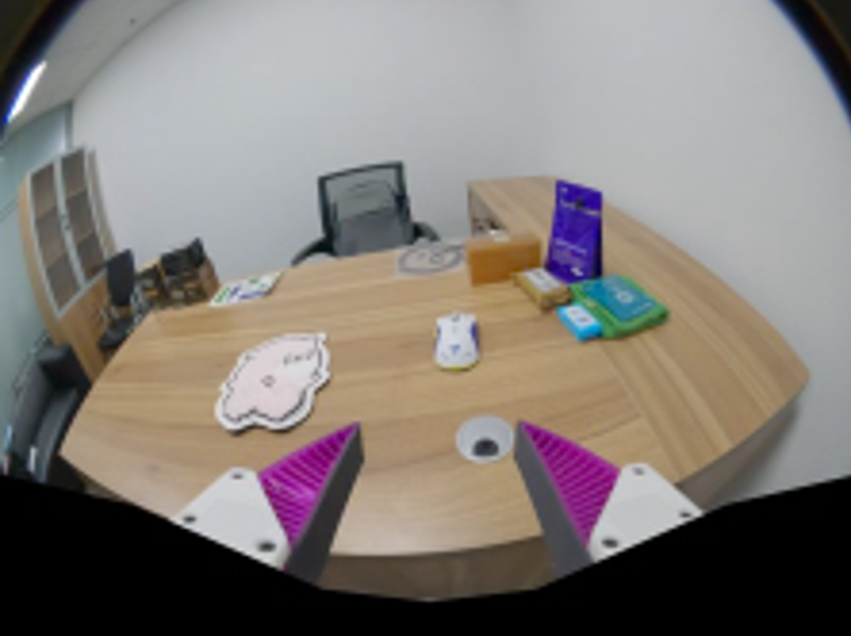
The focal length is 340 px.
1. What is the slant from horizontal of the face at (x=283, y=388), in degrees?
About 9°.
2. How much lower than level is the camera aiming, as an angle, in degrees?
About 33°.
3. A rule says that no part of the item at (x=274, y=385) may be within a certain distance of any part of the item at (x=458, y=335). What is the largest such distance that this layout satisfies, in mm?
About 162 millimetres.
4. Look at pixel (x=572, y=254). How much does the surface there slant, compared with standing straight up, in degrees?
About 11°.
